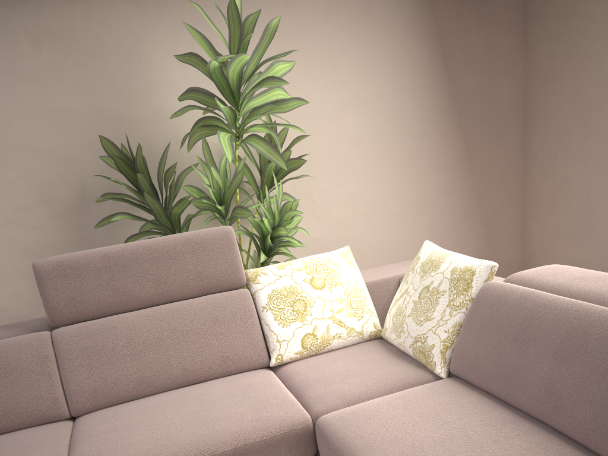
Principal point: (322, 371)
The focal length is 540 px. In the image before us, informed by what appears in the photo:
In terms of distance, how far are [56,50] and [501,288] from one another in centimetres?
238

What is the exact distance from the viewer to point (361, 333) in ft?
7.52

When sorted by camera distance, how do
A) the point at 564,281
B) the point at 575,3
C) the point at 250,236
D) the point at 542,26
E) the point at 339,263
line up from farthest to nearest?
the point at 542,26 → the point at 575,3 → the point at 250,236 → the point at 339,263 → the point at 564,281

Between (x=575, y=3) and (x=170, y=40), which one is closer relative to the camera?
(x=170, y=40)

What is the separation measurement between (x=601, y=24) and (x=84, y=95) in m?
2.70

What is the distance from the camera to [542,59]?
3.27 meters

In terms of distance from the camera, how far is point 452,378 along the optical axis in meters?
1.89

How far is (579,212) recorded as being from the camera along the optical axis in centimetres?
330

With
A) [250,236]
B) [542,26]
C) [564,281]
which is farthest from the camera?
[542,26]

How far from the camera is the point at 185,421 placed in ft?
6.01

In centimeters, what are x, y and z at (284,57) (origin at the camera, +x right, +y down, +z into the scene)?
(-21, -170, 292)

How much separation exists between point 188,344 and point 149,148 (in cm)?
133

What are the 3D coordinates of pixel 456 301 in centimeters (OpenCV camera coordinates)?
(48, -25, 190)

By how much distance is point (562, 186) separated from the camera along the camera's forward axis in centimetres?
337

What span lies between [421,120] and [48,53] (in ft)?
6.70

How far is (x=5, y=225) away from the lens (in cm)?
272

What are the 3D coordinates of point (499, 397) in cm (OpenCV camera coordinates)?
(55, 8, 166)

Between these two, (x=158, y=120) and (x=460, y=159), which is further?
(x=460, y=159)

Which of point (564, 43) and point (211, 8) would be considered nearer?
point (211, 8)

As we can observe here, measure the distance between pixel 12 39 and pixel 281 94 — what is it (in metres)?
1.27

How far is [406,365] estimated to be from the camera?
79.7 inches

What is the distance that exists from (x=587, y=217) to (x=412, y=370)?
202 centimetres

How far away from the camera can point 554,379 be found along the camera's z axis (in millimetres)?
1453
